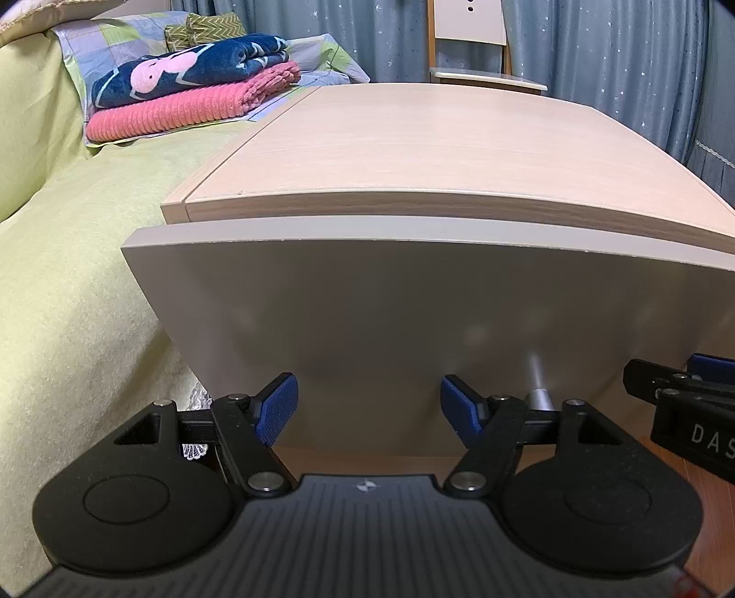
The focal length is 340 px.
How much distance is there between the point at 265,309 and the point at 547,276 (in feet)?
0.358

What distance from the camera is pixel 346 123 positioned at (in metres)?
0.231

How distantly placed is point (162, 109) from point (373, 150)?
2.403ft

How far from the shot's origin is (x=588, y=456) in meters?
0.062

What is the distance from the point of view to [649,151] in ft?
0.727

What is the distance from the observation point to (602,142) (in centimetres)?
22.3

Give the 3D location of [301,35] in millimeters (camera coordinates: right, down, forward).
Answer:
(-291, -1125, 1161)

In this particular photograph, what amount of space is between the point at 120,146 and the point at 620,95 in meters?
1.843

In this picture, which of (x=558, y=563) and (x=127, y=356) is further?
(x=127, y=356)

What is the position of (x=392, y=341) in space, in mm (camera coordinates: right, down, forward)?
(9, 16, 143)

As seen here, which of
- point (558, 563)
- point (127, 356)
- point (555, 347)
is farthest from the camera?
point (127, 356)

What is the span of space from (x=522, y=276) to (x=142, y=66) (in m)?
0.942

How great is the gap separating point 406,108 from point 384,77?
1.228 metres

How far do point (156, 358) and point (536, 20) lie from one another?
1648 mm

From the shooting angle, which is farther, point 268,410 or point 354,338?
point 354,338

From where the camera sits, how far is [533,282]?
4.60 inches

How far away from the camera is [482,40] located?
1050 mm

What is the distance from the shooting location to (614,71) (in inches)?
38.65

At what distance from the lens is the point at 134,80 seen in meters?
0.576

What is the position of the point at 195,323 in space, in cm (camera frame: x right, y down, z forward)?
(-8.1, 1.0, 15.0)

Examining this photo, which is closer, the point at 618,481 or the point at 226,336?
the point at 618,481

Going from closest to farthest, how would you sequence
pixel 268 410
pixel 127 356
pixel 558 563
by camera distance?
1. pixel 558 563
2. pixel 268 410
3. pixel 127 356

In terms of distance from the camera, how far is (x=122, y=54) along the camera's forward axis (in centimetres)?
63.6
